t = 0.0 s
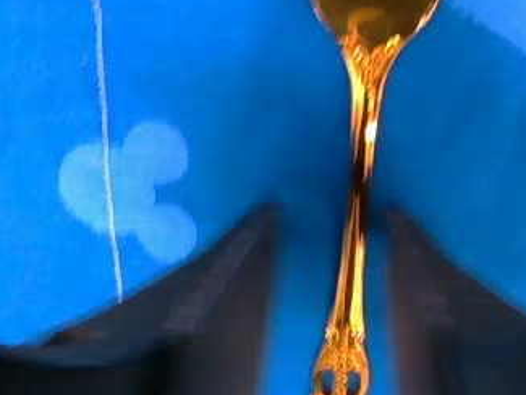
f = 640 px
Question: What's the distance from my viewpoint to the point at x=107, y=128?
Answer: 14.3 cm.

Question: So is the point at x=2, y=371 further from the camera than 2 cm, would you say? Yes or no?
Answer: Yes.

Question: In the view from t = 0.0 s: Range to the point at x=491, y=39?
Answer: 11.9 cm.

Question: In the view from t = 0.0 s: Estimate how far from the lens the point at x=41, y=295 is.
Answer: 17.1 cm.

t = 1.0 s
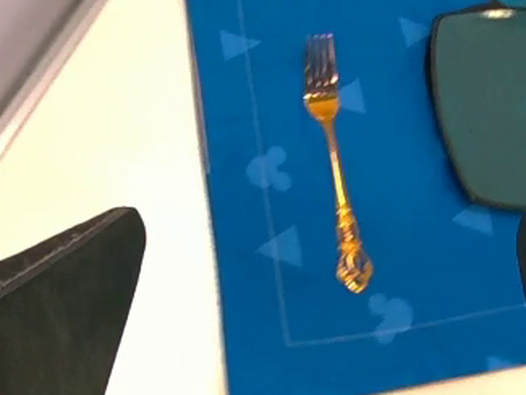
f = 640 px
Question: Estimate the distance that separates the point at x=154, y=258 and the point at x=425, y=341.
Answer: 20.3 cm.

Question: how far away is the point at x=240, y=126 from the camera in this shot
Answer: 49.4 cm.

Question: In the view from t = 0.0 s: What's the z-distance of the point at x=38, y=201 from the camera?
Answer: 15.6 cm.

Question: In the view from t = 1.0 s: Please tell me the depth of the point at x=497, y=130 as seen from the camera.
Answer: 50.1 cm.

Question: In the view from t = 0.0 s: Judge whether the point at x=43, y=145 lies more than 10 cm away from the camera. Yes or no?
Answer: Yes.

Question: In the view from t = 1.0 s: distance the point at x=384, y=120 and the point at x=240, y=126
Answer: 11.6 cm.

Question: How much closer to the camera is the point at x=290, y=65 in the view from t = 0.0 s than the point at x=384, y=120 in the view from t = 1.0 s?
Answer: 37.6 cm.

